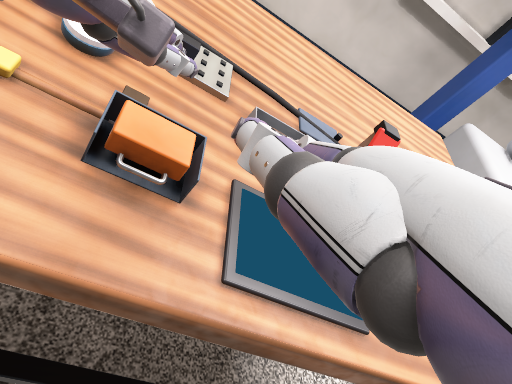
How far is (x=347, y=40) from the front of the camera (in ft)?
10.629

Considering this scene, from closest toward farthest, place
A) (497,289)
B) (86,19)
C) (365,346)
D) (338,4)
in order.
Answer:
(497,289) → (86,19) → (365,346) → (338,4)

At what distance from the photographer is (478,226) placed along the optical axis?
0.068 m

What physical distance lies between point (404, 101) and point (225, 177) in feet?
11.314

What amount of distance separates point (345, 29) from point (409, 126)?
2154 millimetres

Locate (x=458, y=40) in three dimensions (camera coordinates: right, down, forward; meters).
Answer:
(1.671, -1.250, 3.209)

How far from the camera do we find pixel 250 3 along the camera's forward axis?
1.128m

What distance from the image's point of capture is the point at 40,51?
1.829ft

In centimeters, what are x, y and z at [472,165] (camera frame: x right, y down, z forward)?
(139.7, -17.1, 250.8)

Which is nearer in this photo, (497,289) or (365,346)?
(497,289)

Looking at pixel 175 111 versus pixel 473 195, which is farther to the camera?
pixel 175 111

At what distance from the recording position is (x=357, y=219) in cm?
8.8

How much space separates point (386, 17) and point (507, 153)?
4.541 feet

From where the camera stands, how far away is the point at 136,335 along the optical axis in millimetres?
1194

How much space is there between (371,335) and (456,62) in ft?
11.192

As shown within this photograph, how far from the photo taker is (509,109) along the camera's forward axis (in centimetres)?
368.1

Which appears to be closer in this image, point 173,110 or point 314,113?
point 173,110

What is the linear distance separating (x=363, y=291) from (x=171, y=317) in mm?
418

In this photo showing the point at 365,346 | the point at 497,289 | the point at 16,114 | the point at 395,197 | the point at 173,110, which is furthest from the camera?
the point at 173,110

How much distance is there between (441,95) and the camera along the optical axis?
9.547 ft

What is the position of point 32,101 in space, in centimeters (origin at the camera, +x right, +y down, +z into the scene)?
(-28.8, -11.7, 50.1)

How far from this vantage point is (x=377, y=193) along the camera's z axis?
0.301ft
